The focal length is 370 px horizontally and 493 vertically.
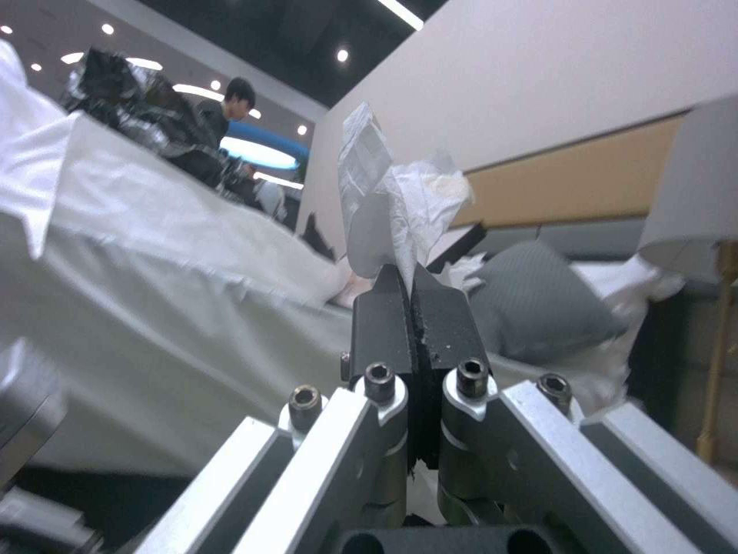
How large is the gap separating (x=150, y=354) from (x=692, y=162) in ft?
3.263

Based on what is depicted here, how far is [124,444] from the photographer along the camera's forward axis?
37.5cm

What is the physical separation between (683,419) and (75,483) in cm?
116.2

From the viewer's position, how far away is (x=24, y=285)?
1.117ft

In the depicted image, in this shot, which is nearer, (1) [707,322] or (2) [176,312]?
(2) [176,312]

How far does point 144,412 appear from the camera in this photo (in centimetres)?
37.9

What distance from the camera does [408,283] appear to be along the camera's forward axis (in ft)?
0.455

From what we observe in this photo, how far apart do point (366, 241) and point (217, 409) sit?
0.316 meters

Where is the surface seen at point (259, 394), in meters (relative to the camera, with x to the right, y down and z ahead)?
(-0.125, 0.098, 0.415)

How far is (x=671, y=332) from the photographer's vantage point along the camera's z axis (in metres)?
0.901

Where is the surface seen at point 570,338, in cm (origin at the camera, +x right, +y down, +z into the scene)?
(43.9, 10.2, 82.0)

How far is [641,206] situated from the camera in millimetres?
1059

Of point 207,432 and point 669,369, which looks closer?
point 207,432

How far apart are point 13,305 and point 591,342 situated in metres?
0.949

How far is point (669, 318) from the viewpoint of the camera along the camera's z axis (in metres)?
0.906

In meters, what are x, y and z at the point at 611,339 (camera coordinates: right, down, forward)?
(0.524, 0.102, 0.808)

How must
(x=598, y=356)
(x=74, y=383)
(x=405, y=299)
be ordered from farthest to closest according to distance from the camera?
1. (x=598, y=356)
2. (x=74, y=383)
3. (x=405, y=299)

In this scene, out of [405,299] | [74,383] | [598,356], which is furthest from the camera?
[598,356]

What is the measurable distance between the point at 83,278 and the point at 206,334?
12.0 centimetres

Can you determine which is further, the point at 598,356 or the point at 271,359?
the point at 598,356

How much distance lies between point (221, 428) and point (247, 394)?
0.124ft

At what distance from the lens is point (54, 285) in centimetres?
34.9

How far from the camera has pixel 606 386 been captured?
2.609 ft
